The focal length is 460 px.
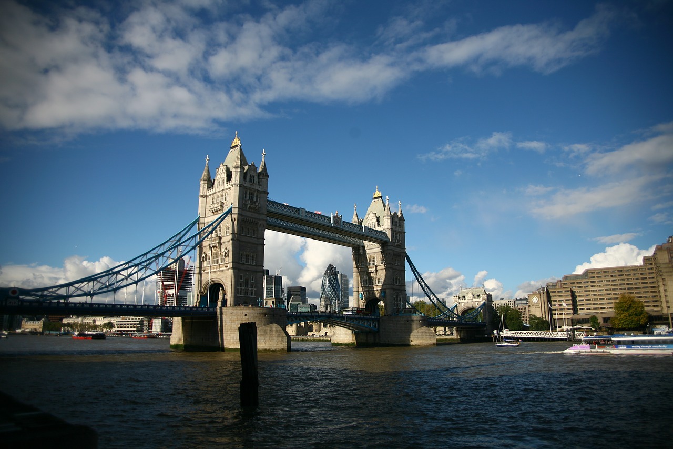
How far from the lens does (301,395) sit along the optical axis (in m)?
27.6

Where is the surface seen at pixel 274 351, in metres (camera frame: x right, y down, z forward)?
(-8.52, 17.33, 63.09)

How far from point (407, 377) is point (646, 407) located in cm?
1674

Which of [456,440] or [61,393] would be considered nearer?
[456,440]

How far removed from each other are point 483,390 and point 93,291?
44.3m

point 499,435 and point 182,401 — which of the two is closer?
point 499,435

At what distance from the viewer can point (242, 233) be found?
67375 mm

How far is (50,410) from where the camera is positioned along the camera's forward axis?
20938 mm

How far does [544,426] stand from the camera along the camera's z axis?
20.8 m

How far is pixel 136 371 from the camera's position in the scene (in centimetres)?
3841

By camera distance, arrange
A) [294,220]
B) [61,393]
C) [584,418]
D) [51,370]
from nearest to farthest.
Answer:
[584,418], [61,393], [51,370], [294,220]

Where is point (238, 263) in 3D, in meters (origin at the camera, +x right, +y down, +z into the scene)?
(-14.11, 5.67, 66.38)

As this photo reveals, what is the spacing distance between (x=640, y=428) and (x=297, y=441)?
15009 mm

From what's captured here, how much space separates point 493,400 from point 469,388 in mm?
5171

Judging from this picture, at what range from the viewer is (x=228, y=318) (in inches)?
2388

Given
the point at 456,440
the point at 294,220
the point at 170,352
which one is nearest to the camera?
the point at 456,440

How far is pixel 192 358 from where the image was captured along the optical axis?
167 feet

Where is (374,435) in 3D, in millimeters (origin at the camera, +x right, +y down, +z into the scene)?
(1503, 8428, 18438)

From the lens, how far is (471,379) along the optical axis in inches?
1460

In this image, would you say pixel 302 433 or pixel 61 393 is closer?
pixel 302 433

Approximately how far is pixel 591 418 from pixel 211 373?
26741 millimetres

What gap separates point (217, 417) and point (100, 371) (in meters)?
22.0

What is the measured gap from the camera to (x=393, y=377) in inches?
1469
